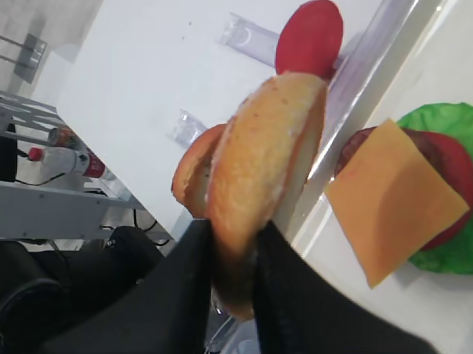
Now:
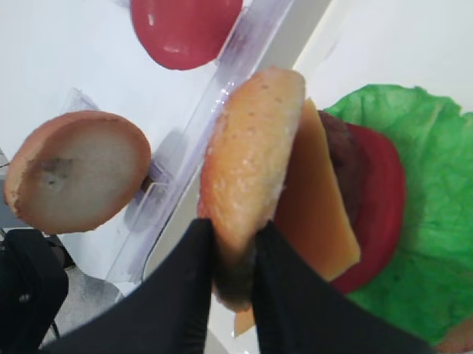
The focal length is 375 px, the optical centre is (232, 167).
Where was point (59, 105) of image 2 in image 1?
[164, 122]
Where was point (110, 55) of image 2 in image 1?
[214, 82]
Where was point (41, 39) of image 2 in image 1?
[143, 70]
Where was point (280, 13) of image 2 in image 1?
[378, 53]
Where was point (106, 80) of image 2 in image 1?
[211, 102]
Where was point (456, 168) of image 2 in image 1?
out of view
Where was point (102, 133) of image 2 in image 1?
hidden
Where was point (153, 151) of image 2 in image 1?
hidden
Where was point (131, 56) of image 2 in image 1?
[235, 84]
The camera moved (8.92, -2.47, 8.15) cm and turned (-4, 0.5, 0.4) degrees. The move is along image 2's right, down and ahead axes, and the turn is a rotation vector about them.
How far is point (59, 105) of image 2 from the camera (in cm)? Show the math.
In image 1: (164, 122)
Lens distortion: small
With the camera's turn undone = (164, 122) rotated by (4, -0.5, -0.4) degrees = (159, 96)
Shift in x = 159 - 59 = 100 px
Pixels from centre = 159 - 232 = -73 px
Depth = (focal length · move right - pixels from centre · move ahead) / shift = (375 · 8.92 - (-73) · 8.15) / 100 = (3345 - (-594.95)) / 100 = 3939.95 / 100 = 39.4 cm
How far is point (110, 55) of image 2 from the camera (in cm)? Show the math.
In image 1: (214, 82)
Lens distortion: small
With the camera's turn undone = (214, 82) rotated by (4, -0.5, -0.4) degrees = (210, 54)
Shift in x = 210 - 110 = 100 px
Pixels from centre = 210 - 232 = -22 px
Depth = (focal length · move right - pixels from centre · move ahead) / shift = (375 · 8.92 - (-22) · 8.15) / 100 = (3345 - (-179.3)) / 100 = 3524.3 / 100 = 35.2 cm
